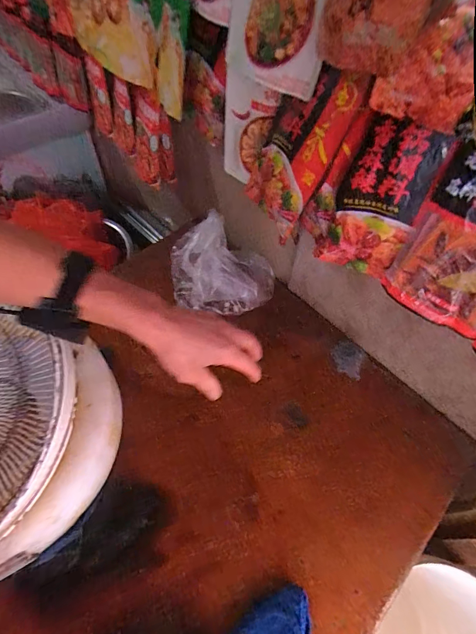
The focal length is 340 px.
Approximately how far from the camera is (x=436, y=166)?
15.43 inches

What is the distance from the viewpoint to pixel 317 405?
65.4 centimetres

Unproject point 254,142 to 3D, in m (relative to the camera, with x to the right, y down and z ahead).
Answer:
(0.028, -0.295, 0.576)

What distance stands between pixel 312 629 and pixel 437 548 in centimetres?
32.0

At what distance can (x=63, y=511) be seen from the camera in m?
0.485

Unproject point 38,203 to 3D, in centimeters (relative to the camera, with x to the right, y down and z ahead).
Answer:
(-56.8, -32.3, 96.7)

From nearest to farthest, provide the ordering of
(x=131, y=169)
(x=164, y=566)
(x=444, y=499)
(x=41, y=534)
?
1. (x=41, y=534)
2. (x=164, y=566)
3. (x=444, y=499)
4. (x=131, y=169)

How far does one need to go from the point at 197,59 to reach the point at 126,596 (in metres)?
0.835

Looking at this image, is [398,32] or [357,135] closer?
[398,32]

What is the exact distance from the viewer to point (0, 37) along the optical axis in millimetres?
1149

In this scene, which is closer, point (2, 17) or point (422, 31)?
point (422, 31)

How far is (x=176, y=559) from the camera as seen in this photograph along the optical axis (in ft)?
1.721

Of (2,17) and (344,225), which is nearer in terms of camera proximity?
(344,225)

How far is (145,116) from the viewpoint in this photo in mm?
789

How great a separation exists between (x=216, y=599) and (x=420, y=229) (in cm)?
59.0

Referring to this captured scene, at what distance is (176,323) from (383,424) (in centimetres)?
49.0

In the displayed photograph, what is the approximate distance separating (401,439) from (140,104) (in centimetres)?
89.0

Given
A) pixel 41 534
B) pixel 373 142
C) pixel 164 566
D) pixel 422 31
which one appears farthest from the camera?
pixel 164 566

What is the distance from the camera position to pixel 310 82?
440 millimetres

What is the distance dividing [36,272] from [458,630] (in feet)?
3.382

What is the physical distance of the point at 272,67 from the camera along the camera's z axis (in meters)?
0.438

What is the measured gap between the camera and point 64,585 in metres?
0.505

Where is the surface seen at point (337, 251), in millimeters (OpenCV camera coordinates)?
(151, -99, 514)
